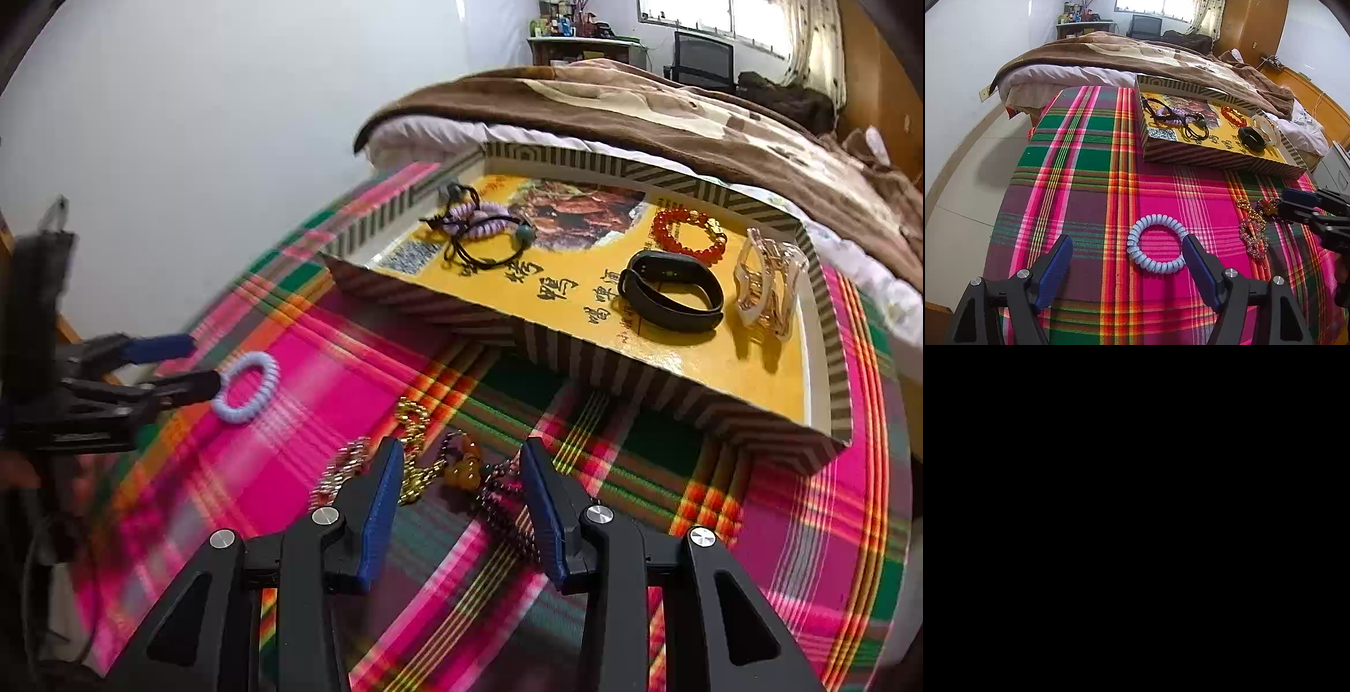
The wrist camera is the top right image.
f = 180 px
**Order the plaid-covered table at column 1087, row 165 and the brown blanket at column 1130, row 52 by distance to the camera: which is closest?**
plaid-covered table

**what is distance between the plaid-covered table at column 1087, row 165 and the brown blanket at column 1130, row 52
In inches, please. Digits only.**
35.3

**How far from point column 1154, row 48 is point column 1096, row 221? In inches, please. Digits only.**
46.0

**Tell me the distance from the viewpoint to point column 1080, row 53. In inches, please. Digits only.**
25.4

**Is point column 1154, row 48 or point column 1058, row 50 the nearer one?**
point column 1058, row 50

